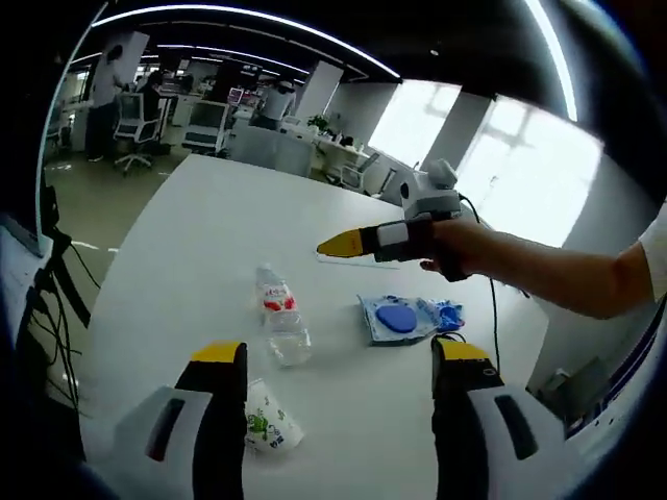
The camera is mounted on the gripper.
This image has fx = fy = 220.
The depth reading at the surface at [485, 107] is 2.1 meters.
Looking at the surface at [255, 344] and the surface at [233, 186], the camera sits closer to the surface at [255, 344].
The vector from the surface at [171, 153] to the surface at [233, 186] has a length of 3.1 meters.
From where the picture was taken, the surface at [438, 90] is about 2.9 meters away.
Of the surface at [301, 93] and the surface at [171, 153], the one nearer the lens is the surface at [171, 153].
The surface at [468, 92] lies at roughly 2.3 meters from the camera.
